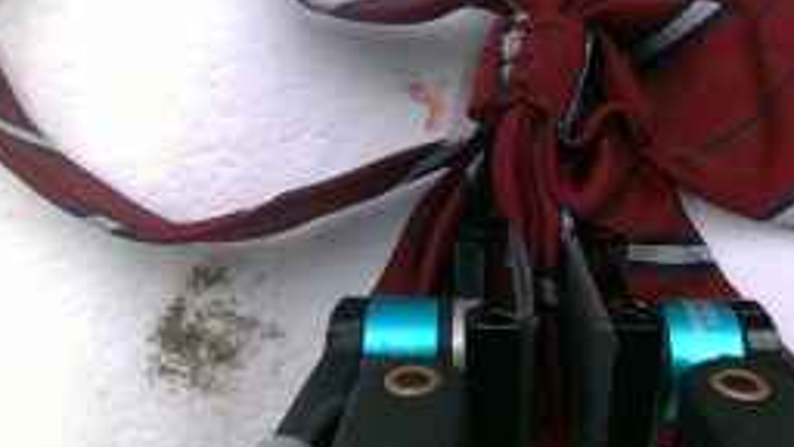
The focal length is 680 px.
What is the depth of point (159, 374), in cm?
11.8
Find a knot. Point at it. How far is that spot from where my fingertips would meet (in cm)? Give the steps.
Where the fingertips would meet: pixel (529, 286), depth ≈ 11.4 cm
Knot: pixel (538, 48), depth ≈ 9.6 cm
Forward = object depth - fingertip depth = 9.6 - 11.4 = -1.8 cm
Right of the fingertips ≈ 0.0 cm
Down from the fingertips ≈ -3.5 cm
Distance = √(forward² + right² + down²) = √((-1.8)² + 0.0² + (-3.5)²) = 3.9 cm
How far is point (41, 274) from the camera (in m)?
0.121
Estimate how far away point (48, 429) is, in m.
0.118
